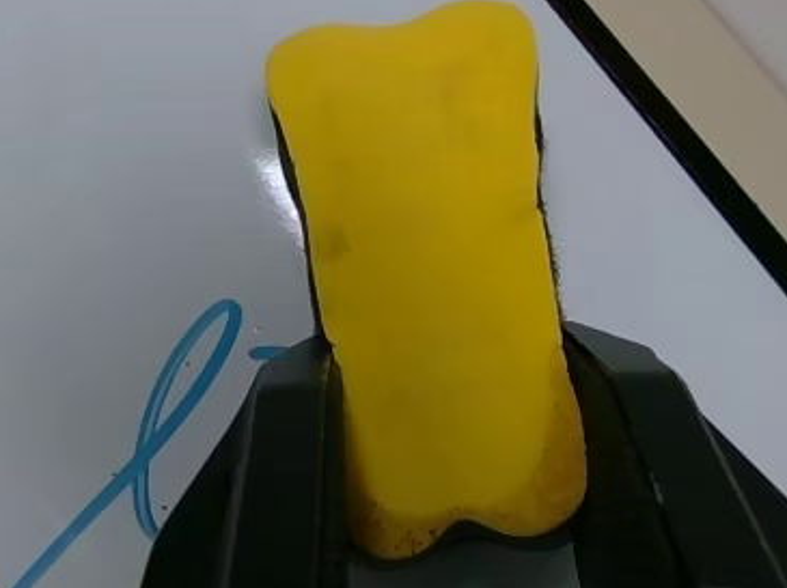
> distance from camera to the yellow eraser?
95 millimetres
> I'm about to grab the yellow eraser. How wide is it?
27 millimetres
